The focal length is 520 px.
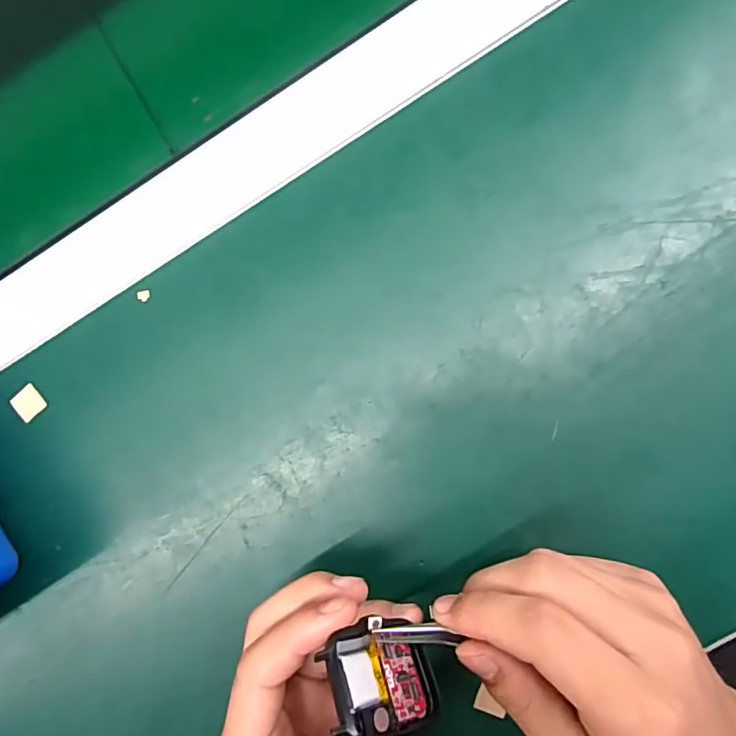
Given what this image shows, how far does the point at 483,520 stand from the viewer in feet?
0.821

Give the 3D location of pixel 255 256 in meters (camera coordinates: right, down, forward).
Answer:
(-0.059, -0.057, 0.270)

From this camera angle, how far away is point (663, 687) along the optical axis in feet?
0.543

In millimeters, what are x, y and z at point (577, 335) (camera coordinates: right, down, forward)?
(101, -15, 254)

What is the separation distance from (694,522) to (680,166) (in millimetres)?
170

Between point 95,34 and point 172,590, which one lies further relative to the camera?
point 95,34

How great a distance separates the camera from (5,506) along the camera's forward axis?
26.7cm

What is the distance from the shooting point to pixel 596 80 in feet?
0.869

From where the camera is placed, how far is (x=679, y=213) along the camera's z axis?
0.833 feet

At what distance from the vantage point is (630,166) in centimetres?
25.8

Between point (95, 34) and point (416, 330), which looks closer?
point (416, 330)

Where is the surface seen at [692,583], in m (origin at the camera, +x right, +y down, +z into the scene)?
(0.151, 0.101, 0.238)

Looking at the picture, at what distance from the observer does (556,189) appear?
26.0 centimetres

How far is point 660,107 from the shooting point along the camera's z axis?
0.261m

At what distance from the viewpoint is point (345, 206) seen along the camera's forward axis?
27.0cm

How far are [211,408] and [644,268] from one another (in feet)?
0.742

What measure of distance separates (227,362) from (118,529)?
0.106 metres

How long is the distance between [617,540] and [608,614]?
74mm

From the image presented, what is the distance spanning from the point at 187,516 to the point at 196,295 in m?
0.115

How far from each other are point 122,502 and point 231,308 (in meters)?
0.118

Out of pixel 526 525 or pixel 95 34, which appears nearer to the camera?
pixel 526 525
